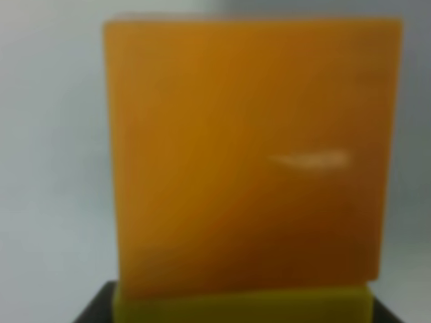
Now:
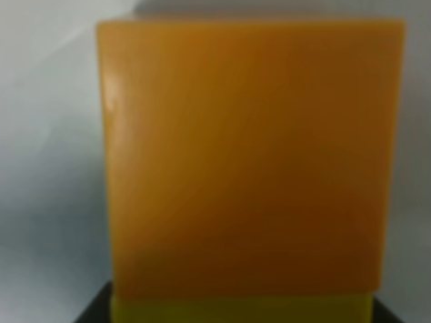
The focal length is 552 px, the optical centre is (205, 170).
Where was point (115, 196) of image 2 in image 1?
moved
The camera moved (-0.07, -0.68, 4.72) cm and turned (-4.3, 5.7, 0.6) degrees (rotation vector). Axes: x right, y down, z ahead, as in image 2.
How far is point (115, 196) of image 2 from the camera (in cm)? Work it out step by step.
Match in image 1: it moved, so can't triangulate
Estimated depth ~ 9.5 cm
